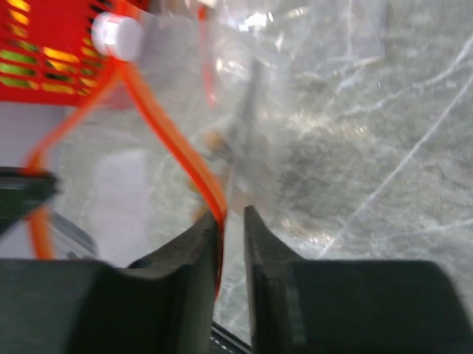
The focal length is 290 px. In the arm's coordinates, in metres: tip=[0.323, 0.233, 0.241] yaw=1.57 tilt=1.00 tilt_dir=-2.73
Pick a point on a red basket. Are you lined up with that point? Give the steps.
Red basket: at (49, 60)
Going straight down, the gripper lands at: (344, 191)
Offset right in the image: about -0.339 m
Offset up in the image: about 0.175 m
Image right, in the arm's axes = (cos(yaw), sin(yaw)) = (cos(1.57), sin(1.57)) = (0.001, 1.000)
Image up, in the arm's axes = (-sin(yaw), cos(yaw)) = (-1.000, 0.001)
Move = offset right * image right + offset up * image up = -0.339 * (0.001, 1.000) + 0.175 * (-1.000, 0.001) = (-0.175, -0.339) m
Goal = tip + move = (0.323, 0.233) + (-0.175, -0.339) = (0.148, -0.106) m
Length of the move = sqrt((-0.175)^2 + (-0.339)^2) = 0.382 m
Lined up (within 0.02 m)? 0.382 >= 0.02, so no
